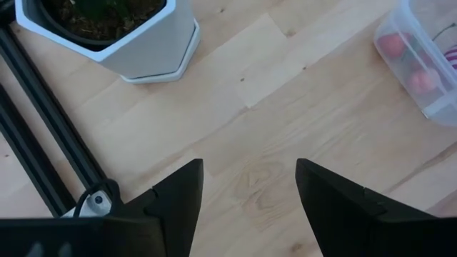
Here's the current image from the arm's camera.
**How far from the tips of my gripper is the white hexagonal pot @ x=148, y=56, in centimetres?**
17.2

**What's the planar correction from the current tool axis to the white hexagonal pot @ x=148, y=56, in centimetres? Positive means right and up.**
[-9.1, 4.6]

